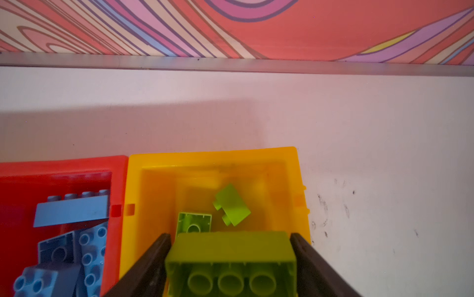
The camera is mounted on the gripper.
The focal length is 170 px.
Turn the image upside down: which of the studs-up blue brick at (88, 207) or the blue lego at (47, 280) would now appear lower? the studs-up blue brick
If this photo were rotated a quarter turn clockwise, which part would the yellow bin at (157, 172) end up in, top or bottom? top
